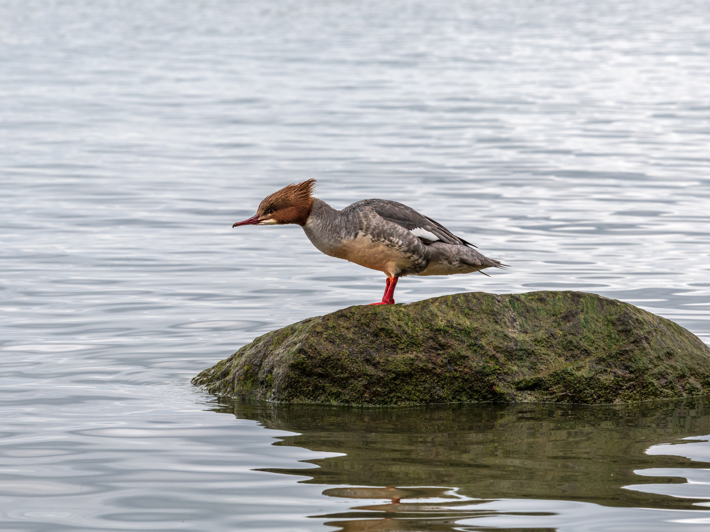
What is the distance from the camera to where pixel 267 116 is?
180 ft

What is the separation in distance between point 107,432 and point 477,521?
3.92m

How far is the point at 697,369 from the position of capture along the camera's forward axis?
15.8m

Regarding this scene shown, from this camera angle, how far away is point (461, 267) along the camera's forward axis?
16.1m

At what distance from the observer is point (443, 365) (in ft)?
49.6

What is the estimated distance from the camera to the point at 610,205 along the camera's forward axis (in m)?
33.1

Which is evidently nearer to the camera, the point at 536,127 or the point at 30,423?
the point at 30,423

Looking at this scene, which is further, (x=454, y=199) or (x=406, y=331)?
(x=454, y=199)

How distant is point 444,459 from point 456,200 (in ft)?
69.9

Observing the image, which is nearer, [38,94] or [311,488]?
[311,488]

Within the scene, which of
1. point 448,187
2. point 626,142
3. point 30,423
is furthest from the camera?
point 626,142

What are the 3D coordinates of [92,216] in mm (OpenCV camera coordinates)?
(-3670, -701, 32103)

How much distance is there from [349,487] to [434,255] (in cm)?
387

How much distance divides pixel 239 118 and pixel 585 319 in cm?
3906

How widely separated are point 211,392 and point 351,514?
5147 millimetres

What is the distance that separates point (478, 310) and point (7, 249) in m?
13.4

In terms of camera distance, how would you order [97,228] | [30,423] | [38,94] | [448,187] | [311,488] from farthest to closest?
[38,94], [448,187], [97,228], [30,423], [311,488]

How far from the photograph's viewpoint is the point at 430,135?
48406mm

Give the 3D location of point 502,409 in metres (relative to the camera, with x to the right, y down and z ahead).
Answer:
(0.97, 0.94, 15.06)

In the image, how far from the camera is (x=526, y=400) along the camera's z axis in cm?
1524

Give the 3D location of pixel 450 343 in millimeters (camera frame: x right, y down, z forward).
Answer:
(625, 503, 14980)

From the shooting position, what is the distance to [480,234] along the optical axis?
97.3ft

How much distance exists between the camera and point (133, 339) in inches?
770
